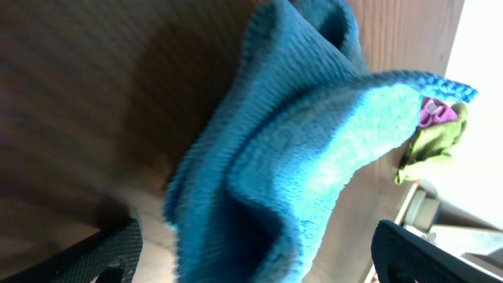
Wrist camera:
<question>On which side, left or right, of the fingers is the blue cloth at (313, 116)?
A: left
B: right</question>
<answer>B</answer>
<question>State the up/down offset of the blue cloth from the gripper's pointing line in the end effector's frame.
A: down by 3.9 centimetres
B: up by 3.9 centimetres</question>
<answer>B</answer>
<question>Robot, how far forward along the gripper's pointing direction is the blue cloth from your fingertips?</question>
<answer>1.7 centimetres</answer>
